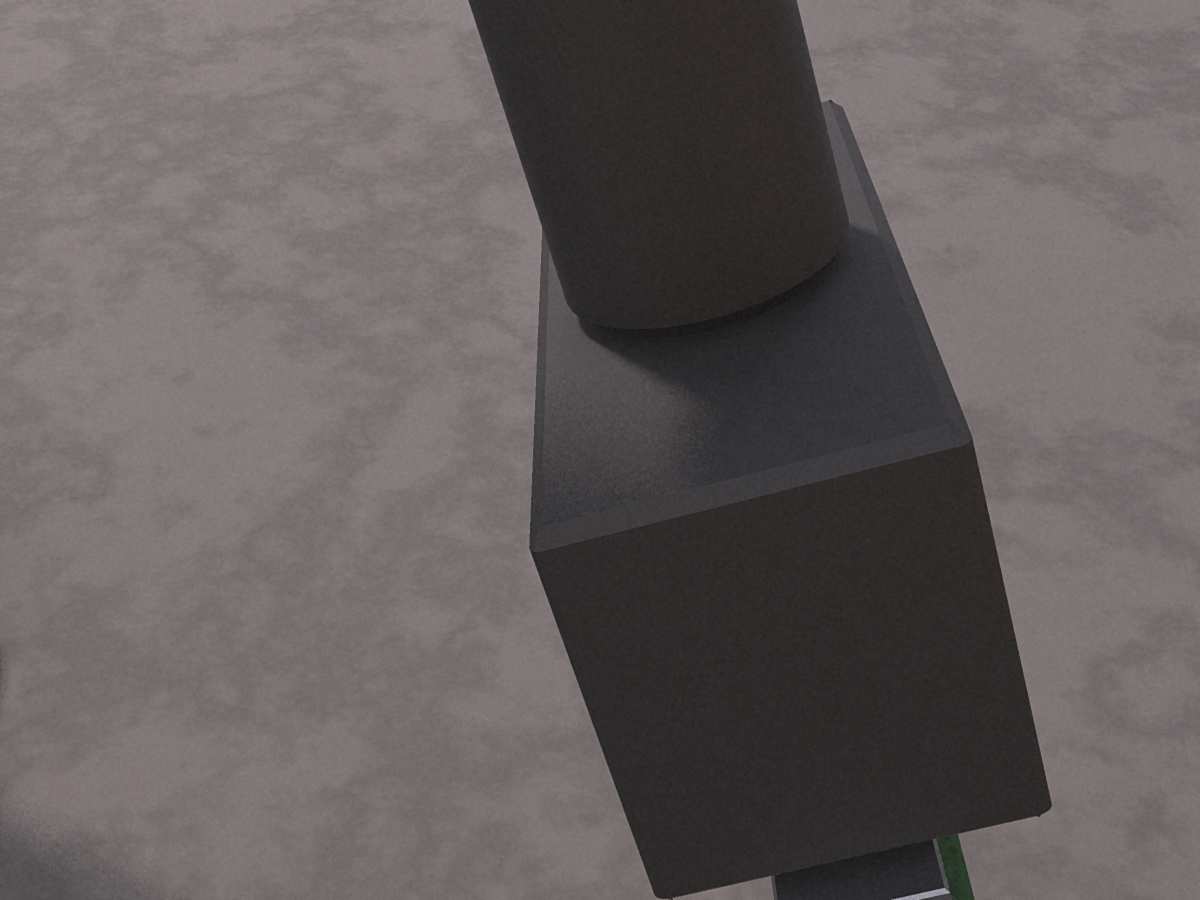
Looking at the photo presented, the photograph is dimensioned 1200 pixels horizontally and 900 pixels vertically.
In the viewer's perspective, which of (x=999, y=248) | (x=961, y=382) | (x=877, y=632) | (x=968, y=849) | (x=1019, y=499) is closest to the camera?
(x=877, y=632)

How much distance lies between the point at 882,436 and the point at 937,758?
4.5 centimetres

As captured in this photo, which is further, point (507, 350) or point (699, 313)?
point (507, 350)

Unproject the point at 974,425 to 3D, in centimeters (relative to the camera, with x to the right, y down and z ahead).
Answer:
(12.2, -0.8, 60.5)

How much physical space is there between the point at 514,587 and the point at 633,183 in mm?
321

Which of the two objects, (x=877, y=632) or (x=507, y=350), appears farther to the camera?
(x=507, y=350)

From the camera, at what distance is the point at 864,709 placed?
224mm

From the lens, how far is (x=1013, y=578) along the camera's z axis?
54.9 cm

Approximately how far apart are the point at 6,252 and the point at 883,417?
53.1cm

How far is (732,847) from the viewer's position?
0.235m

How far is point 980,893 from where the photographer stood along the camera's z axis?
0.461 meters

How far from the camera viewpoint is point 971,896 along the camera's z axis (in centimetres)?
28.2

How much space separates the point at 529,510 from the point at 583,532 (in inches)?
14.11

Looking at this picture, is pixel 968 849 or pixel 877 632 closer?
pixel 877 632

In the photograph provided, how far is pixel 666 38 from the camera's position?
0.224 meters

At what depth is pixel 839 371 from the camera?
0.226 metres

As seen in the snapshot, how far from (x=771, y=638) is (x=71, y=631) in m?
0.354

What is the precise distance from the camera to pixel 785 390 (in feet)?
0.739

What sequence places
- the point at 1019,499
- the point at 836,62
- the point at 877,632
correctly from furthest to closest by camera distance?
the point at 836,62 → the point at 1019,499 → the point at 877,632

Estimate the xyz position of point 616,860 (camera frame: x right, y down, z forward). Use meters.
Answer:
(0.004, 0.103, 0.468)

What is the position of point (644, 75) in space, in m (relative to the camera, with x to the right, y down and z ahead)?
(0.005, -0.045, 0.225)

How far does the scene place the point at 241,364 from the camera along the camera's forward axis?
0.626m
